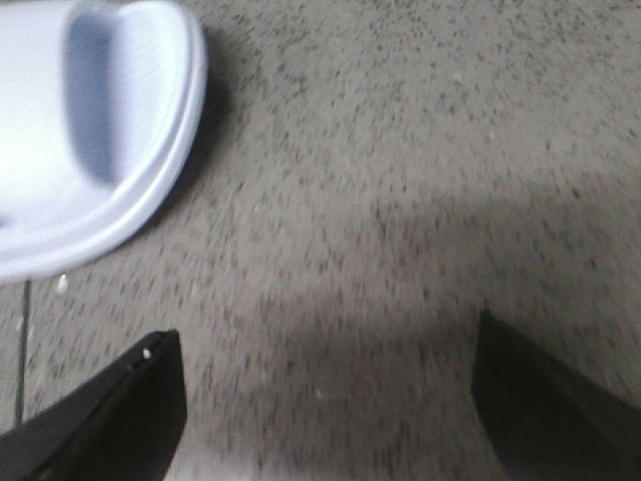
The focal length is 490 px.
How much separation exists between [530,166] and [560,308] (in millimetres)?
55

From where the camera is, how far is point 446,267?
0.607ft

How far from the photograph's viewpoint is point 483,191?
192 mm

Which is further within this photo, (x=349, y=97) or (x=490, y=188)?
(x=349, y=97)

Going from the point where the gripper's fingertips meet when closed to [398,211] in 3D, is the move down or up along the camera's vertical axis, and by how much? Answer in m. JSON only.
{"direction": "up", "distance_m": 0.039}

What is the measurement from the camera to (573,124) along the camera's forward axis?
19.6 cm

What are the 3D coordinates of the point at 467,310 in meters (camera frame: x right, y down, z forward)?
(0.054, 0.029, 0.179)

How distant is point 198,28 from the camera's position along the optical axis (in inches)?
8.11

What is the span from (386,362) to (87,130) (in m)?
0.14

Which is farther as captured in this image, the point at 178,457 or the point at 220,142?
the point at 220,142

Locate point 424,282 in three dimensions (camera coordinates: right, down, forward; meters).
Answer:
(0.040, 0.020, 0.184)

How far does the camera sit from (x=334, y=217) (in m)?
0.20

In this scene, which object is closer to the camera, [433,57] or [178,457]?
[178,457]

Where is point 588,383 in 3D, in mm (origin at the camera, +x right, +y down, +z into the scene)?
(46, 26, 85)

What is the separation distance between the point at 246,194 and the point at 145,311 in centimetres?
6.1

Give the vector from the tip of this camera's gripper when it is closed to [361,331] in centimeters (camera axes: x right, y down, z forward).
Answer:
(1.3, 0.6, 6.5)

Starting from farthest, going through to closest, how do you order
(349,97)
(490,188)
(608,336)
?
1. (349,97)
2. (490,188)
3. (608,336)

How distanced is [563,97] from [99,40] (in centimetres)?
18.8

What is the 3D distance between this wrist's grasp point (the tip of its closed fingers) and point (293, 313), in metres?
0.07

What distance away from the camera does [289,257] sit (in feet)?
0.64

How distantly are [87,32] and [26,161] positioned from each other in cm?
5.8

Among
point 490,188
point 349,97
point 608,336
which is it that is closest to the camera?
point 608,336

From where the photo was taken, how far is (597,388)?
0.274 feet

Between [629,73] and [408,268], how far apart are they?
4.74 inches

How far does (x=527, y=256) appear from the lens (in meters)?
0.18

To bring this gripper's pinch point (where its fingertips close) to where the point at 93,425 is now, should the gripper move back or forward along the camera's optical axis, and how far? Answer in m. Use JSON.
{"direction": "back", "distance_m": 0.040}

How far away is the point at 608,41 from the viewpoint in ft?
0.68
